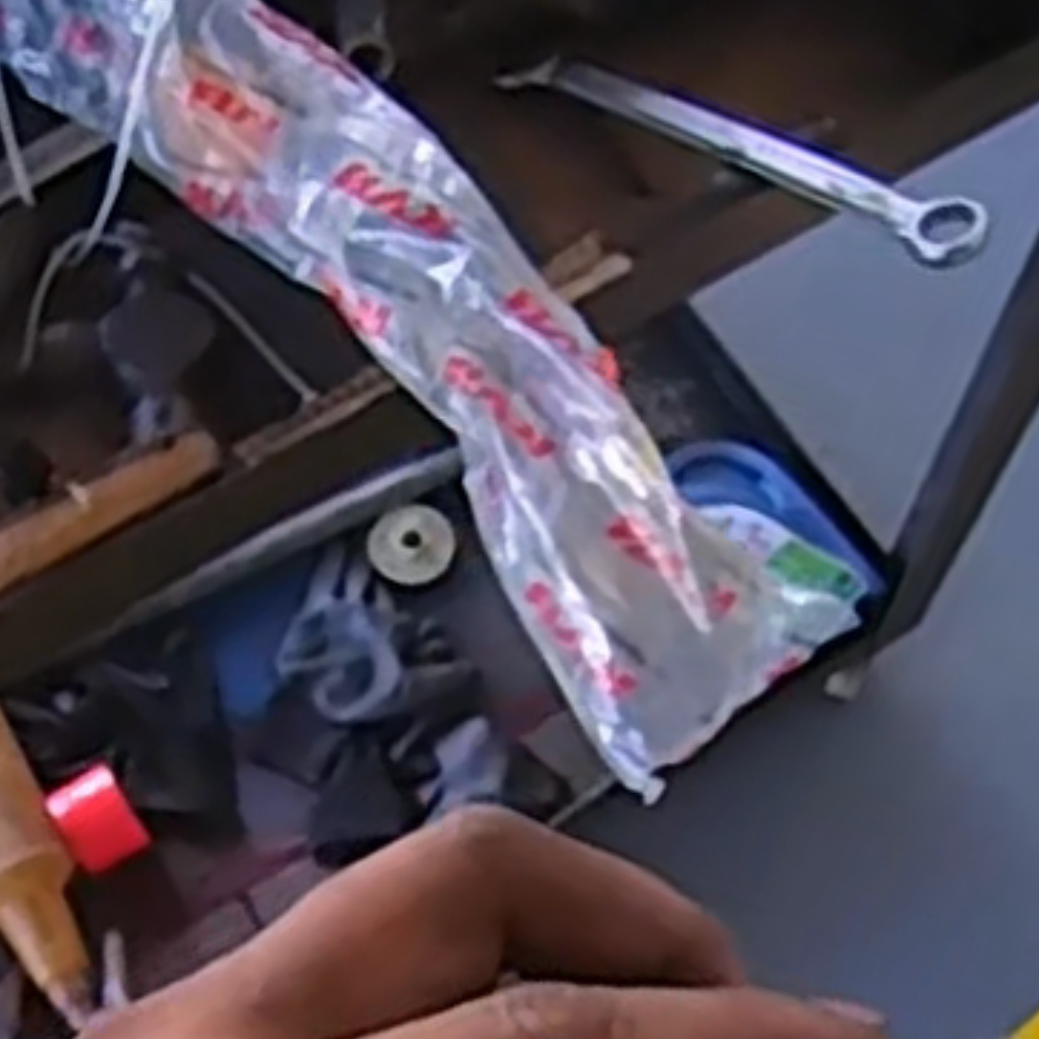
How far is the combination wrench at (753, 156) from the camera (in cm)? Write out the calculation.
Edges: (504, 75), (983, 246)
True span parallel to the image plane ≈ 18.5 cm
Span in the image = √((983 - 504)² + (246 - 75)²) = 509 px
Focal length ≈ 1940 px
Distance from the camera = focal length · true span / span in the image = 1940 · 18.5 / 509 = 70.5 cm
